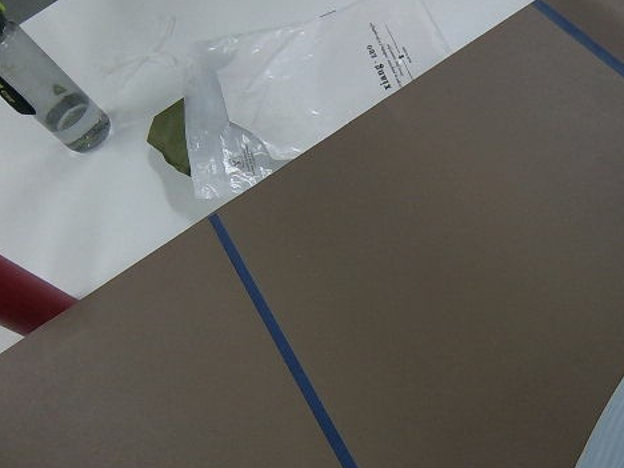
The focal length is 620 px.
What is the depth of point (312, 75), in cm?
80.8
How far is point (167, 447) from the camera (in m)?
0.52
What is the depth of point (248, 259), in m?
0.58
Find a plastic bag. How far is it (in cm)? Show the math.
Pixel: (268, 94)
Edge pixels: (185, 127), (449, 51)
Span in pixels = sqrt((449 - 185)**2 + (127 - 51)**2) = 275 px
Physical span ~ 33.8 cm
Distance from the camera = focal length * physical span / span in pixels = 620 * 33.8 / 275 = 76.2 cm
